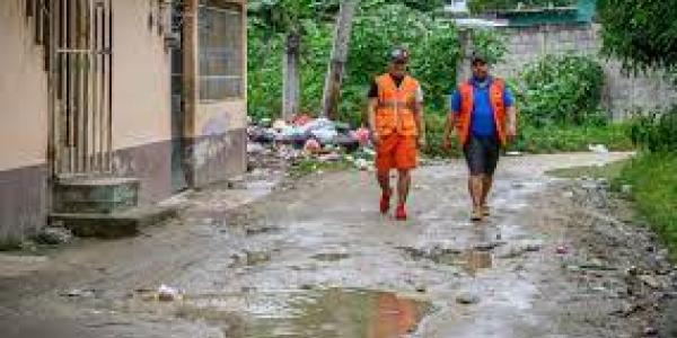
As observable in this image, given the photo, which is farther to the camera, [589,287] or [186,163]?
[186,163]

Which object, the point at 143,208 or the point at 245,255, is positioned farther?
the point at 143,208

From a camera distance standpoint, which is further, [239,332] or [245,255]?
[245,255]

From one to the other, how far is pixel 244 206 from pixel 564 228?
151 inches

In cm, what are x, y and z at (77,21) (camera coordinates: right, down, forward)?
(-252, -142, 1179)

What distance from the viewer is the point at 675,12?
9.92 m

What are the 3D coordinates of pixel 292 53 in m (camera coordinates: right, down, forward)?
(-0.85, -2.15, 22.78)

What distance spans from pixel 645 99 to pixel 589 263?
723 inches

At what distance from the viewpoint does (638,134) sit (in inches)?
656

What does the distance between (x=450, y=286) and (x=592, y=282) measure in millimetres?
1111

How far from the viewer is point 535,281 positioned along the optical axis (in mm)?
9172

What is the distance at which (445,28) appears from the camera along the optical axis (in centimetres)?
2642

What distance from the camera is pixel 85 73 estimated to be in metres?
11.9

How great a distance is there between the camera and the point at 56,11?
11.4 meters

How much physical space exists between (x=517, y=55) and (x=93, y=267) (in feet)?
69.8

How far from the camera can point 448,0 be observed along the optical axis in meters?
39.8

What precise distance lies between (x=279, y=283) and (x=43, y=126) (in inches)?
126

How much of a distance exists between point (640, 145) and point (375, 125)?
6313mm

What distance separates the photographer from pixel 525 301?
8.38 m

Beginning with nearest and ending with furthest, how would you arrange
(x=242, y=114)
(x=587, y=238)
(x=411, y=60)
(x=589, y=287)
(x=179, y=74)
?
(x=589, y=287) < (x=587, y=238) < (x=179, y=74) < (x=242, y=114) < (x=411, y=60)

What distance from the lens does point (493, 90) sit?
1273 centimetres

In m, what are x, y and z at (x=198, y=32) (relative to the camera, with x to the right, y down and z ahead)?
(-1.80, -1.75, 15.66)

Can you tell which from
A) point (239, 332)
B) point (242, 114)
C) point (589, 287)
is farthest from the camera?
point (242, 114)
